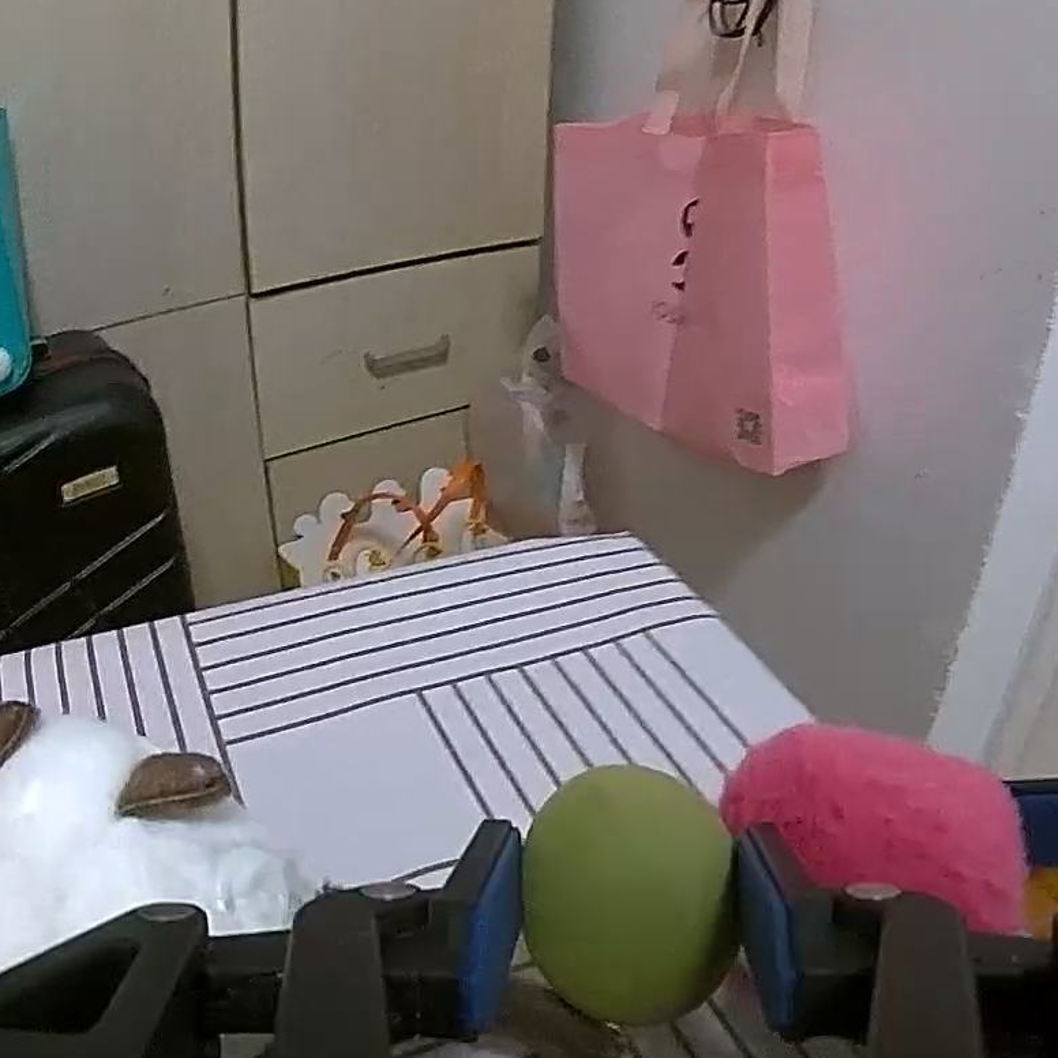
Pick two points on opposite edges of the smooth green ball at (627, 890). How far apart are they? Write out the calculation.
True size: about 3.7 cm
Endpoints: (624, 766), (632, 1025)
Size in pixels = sqrt((632 - 624)^2 + (1025 - 766)^2) = 259 px
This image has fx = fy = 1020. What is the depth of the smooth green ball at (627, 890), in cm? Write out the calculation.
Depth = focal length * true size / size in pixels = 1020 * 3.7 / 259 = 14.6 cm
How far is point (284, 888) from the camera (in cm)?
16.3
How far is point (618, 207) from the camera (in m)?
0.81
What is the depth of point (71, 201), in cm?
74.0
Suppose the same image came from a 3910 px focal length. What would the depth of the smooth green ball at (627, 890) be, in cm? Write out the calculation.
Depth = focal length * true size / size in pixels = 3910 * 3.7 / 259 = 55.9 cm
